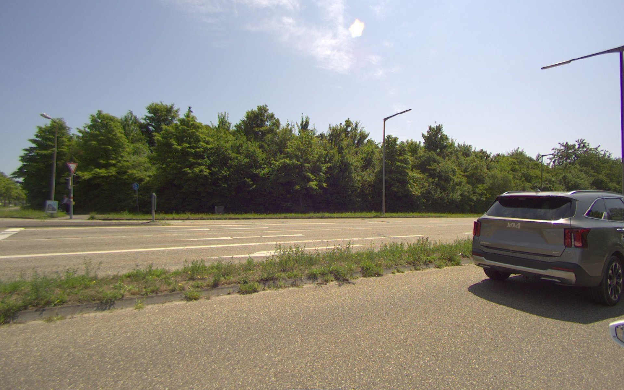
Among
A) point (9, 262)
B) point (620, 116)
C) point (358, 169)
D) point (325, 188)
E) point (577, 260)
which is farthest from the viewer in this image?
point (358, 169)

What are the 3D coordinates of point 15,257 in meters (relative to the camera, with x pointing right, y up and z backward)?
(-6.75, -1.29, -7.21)

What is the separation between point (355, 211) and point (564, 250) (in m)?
24.9

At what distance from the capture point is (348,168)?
110 ft

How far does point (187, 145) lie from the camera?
95.2ft

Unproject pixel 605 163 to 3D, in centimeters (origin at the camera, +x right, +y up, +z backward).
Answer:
(5807, 655, -6385)

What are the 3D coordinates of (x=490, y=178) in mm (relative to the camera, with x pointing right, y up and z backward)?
(23536, 2370, -42760)

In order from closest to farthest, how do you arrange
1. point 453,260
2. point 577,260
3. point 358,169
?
point 577,260
point 453,260
point 358,169

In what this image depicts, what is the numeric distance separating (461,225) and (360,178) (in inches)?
1149

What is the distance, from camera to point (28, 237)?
33.8 feet

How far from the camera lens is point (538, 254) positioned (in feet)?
14.0

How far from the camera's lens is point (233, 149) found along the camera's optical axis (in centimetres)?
3155

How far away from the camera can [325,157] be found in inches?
1280

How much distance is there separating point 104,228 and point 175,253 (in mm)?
7379

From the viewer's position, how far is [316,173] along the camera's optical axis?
2990 centimetres

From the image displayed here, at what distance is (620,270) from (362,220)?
642 inches

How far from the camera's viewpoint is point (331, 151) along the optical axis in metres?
31.8

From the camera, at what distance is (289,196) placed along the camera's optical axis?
1229 inches

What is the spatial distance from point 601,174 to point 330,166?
213 ft

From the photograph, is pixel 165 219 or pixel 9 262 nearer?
pixel 9 262

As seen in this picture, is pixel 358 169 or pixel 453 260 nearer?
pixel 453 260

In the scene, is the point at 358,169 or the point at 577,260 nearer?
the point at 577,260

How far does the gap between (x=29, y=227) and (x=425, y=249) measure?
15.0 meters
